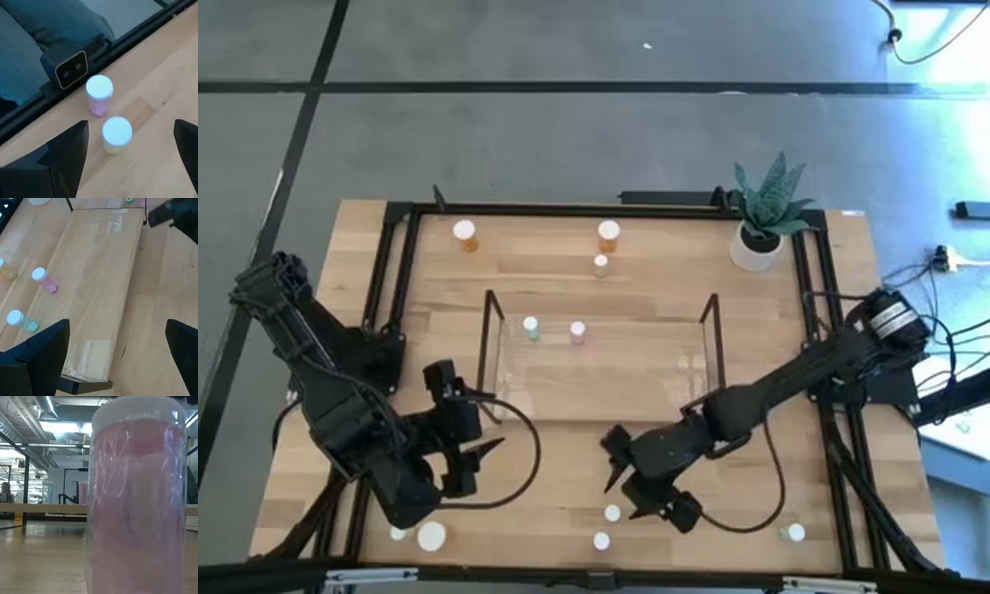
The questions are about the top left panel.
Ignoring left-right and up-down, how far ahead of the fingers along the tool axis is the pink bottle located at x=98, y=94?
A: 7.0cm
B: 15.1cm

A

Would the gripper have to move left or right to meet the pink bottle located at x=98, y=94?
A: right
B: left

B

